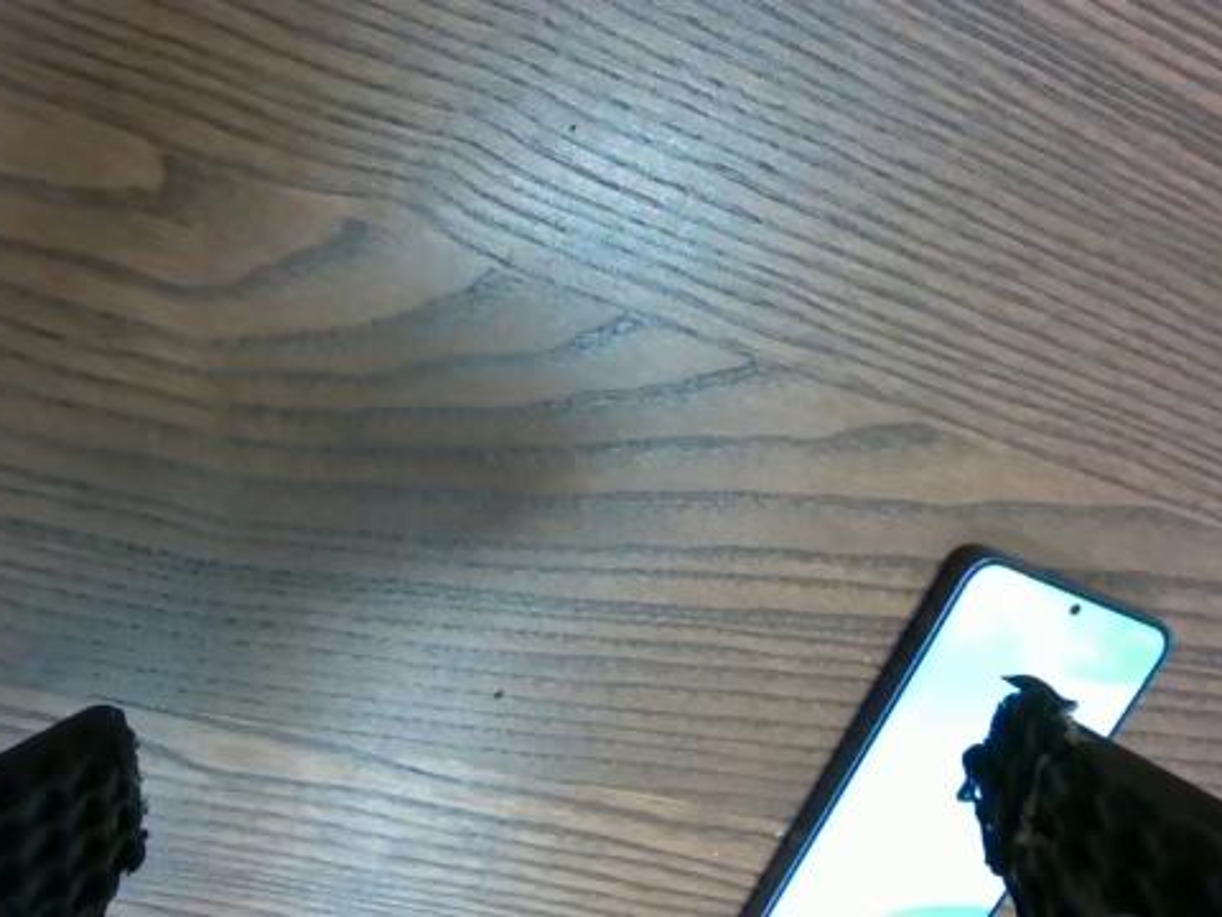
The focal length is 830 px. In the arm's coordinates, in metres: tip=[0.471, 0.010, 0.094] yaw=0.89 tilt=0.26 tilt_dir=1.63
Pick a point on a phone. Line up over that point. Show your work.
Phone: at (882, 857)
Spot straight below the gripper: (451, 484)
Error right in the image ≈ 0.123 m
Error up in the image ≈ -0.120 m
Image right, in the arm's axes = (cos(yaw), sin(yaw)) = (cos(0.89), sin(0.89)) = (0.629, 0.777)
Image up, in the arm's axes = (-sin(yaw), cos(yaw)) = (-0.777, 0.629)
Move = error right × image right + error up × image up = 0.123 × (0.629, 0.777) + (-0.120) × (-0.777, 0.629) = (0.171, 0.020) m
New position = tip + move = (0.471, 0.010) + (0.171, 0.020) = (0.642, 0.030) m
Length of the move = √(0.171² + 0.020²) = 0.172 m
Lined up to begin with (within 0.02 m)? 0.172 ≥ 0.02, so no
